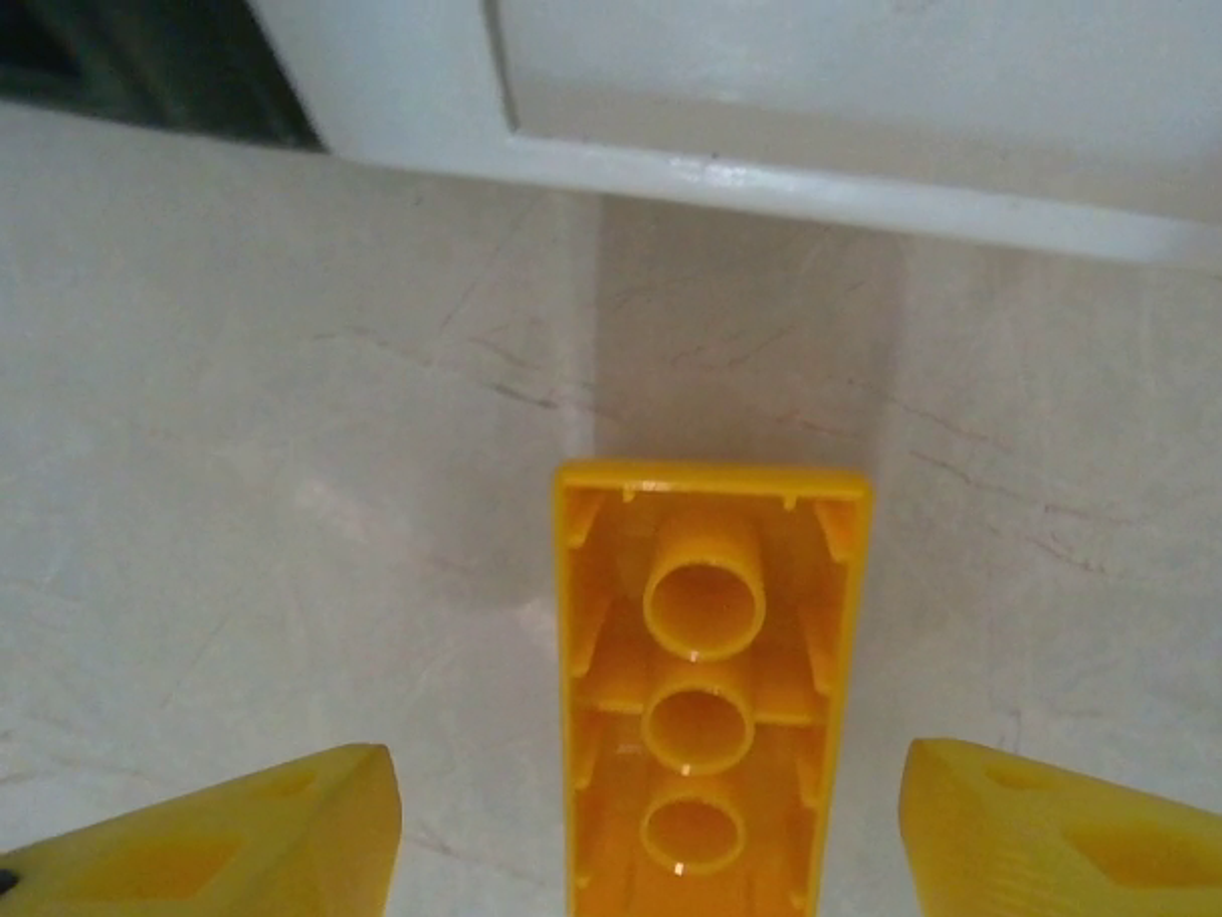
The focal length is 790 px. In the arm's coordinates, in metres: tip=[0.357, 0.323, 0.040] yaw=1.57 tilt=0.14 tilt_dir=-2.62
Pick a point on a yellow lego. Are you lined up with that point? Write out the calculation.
Yellow lego: at (708, 706)
Spot straight below the gripper: (647, 772)
Gap right in the image ≈ 0.007 m
Gap up in the image ≈ 0.007 m
Image right, in the arm's axes = (cos(yaw), sin(yaw)) = (cos(1.57), sin(1.57)) = (0.001, 1.000)
Image up, in the arm's axes = (-sin(yaw), cos(yaw)) = (-1.000, 0.001)
Move = gap right · image right + gap up · image up = 0.007 · (0.001, 1.000) + 0.007 · (-1.000, 0.001) = (-0.007, 0.007) m
Goal = tip + move = (0.357, 0.323) + (-0.007, 0.007) = (0.350, 0.330) m
Distance to move = √((-0.007)² + 0.007²) = 0.010 m
Lined up (within 0.02 m)? 0.010 < 0.02, so yes
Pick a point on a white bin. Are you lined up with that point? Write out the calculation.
White bin: at (867, 83)
Spot straight below the gripper: (647, 772)
Gap right in the image ≈ 0.016 m
Gap up in the image ≈ 0.071 m
Image right, in the arm's axes = (cos(yaw), sin(yaw)) = (cos(1.57), sin(1.57)) = (0.001, 1.000)
Image up, in the arm's axes = (-sin(yaw), cos(yaw)) = (-1.000, 0.001)
Move = gap right · image right + gap up · image up = 0.016 · (0.001, 1.000) + 0.071 · (-1.000, 0.001) = (-0.071, 0.016) m
Goal = tip + move = (0.357, 0.323) + (-0.071, 0.016) = (0.286, 0.339) m
Distance to move = √((-0.071)² + 0.016²) = 0.073 m
Lined up (within 0.02 m)? 0.073 ≥ 0.02, so no
